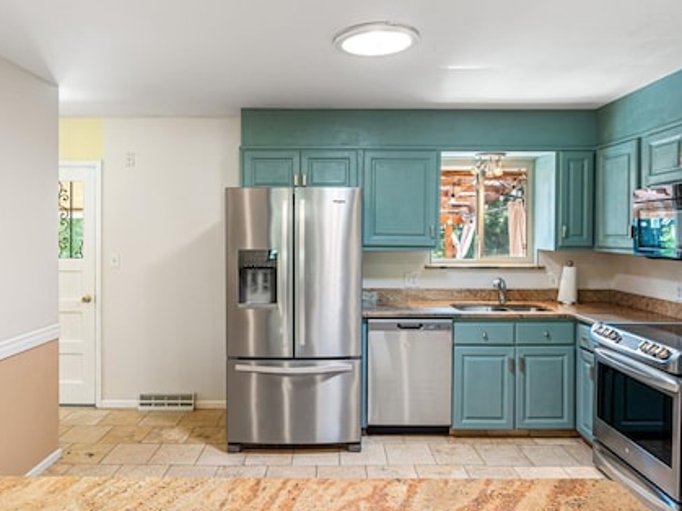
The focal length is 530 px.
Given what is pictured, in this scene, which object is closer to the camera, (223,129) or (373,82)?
(373,82)

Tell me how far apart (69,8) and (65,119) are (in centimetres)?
231

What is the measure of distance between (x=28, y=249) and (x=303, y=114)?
1.98m

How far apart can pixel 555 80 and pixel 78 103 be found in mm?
3108

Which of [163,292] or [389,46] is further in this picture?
[163,292]

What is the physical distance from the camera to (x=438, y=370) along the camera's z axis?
3666 millimetres

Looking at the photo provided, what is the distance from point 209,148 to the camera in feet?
13.4

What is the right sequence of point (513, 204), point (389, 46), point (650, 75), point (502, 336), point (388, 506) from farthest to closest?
point (513, 204) → point (502, 336) → point (650, 75) → point (389, 46) → point (388, 506)

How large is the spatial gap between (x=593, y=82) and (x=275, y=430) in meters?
2.89

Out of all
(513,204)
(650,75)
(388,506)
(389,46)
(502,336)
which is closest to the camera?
(388,506)

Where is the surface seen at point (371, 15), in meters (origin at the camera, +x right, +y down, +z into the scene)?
(0.12, -0.98, 2.11)

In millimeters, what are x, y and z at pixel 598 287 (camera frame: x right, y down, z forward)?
(2007, 239, 4298)

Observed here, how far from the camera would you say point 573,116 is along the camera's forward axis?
12.8 feet

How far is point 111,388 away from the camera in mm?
4150

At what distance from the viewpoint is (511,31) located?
2339 millimetres

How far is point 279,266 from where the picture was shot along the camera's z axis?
333 centimetres

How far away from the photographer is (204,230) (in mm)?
4140

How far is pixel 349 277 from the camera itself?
3.41 metres

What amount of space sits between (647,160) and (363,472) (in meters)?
2.55

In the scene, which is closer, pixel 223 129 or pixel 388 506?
pixel 388 506

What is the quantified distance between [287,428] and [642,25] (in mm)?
2893

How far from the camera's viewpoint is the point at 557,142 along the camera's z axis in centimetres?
390

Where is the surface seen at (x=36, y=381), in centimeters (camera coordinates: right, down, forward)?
(-173, 71, 291)
